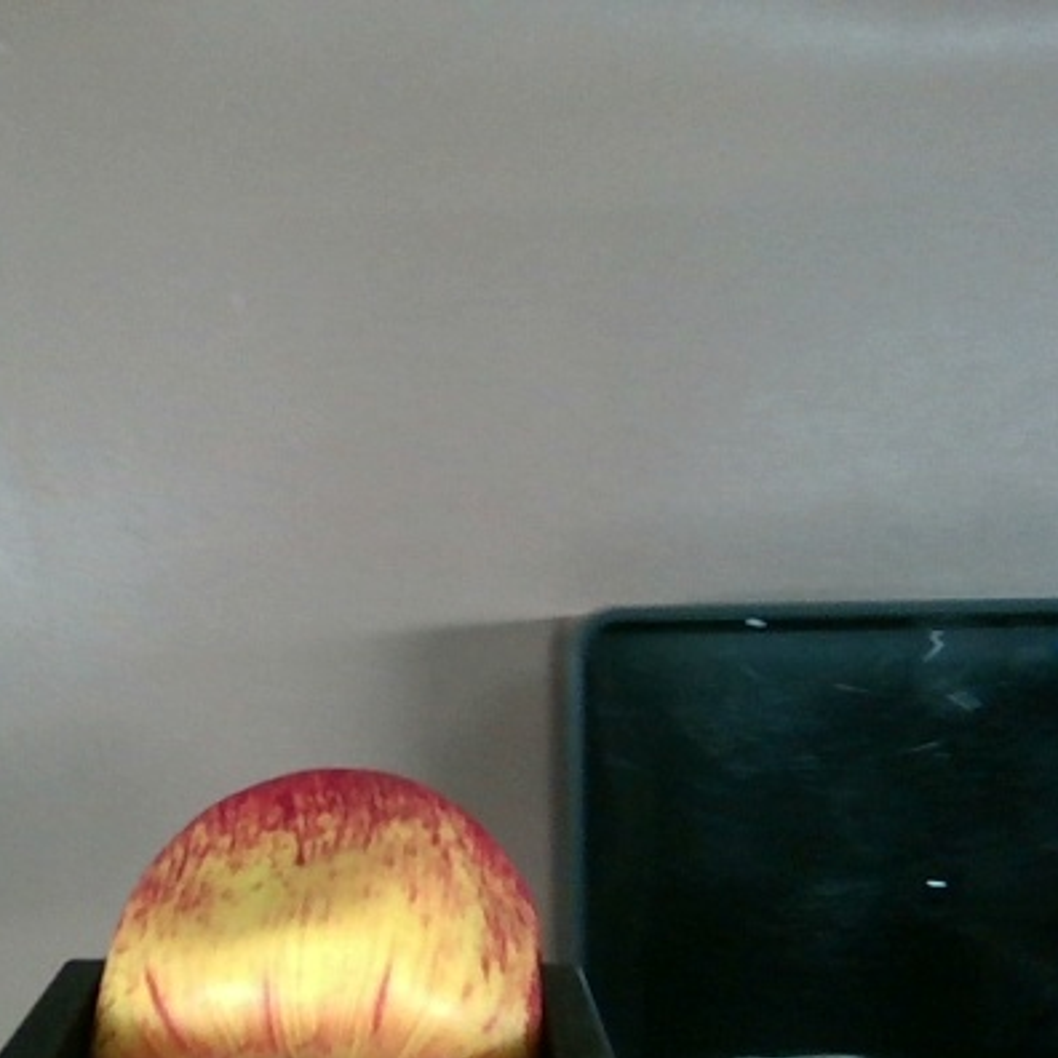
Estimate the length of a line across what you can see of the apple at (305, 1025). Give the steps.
Actual span ≈ 5.8 cm
Opposite edges: (97, 1025), (538, 1025)
Span in the image = 538 - 97 = 441 px
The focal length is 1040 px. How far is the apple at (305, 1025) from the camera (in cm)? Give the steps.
Depth = focal length · actual span / span in the image = 1040 · 5.8 / 441 = 13.7 cm
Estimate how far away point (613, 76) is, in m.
0.38
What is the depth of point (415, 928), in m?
0.13
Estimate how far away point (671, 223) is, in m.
0.38
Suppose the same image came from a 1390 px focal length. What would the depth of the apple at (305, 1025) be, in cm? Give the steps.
Depth = focal length · actual span / span in the image = 1390 · 5.8 / 441 = 18.3 cm
